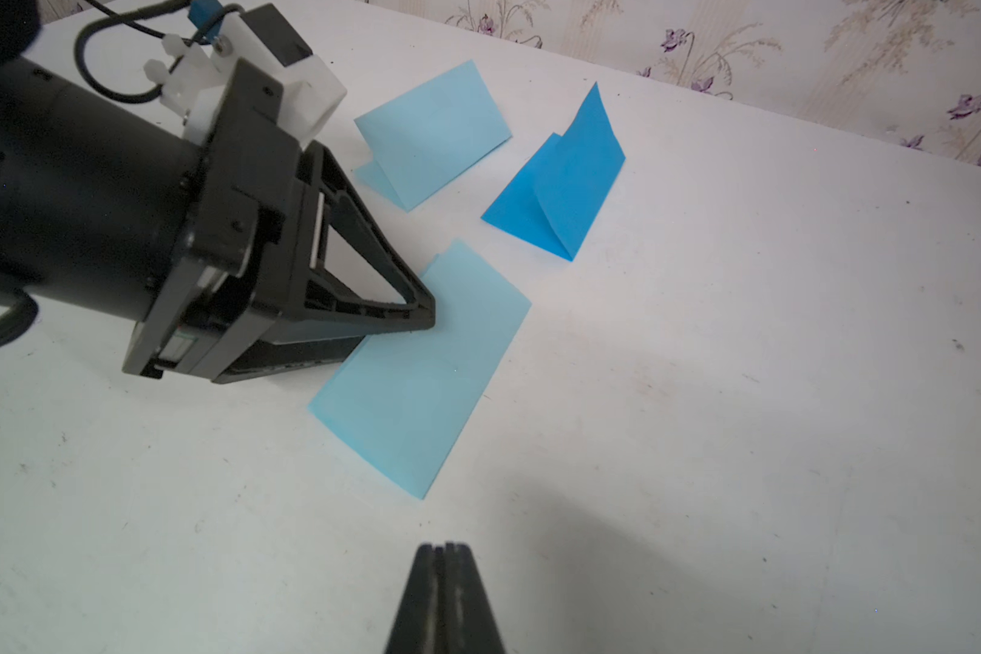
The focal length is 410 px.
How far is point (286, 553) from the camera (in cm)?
15.9
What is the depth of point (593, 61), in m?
0.438
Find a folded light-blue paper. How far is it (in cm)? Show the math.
Location: (416, 375)
Edges: (361, 457), (506, 280)
Size in pixels = sqrt((506 - 361)^2 + (457 - 280)^2) = 229 px
Real size: about 12.4 cm
Distance from the camera = focal length * real size / size in pixels = 410 * 12.4 / 229 = 22.2 cm
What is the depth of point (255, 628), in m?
0.145
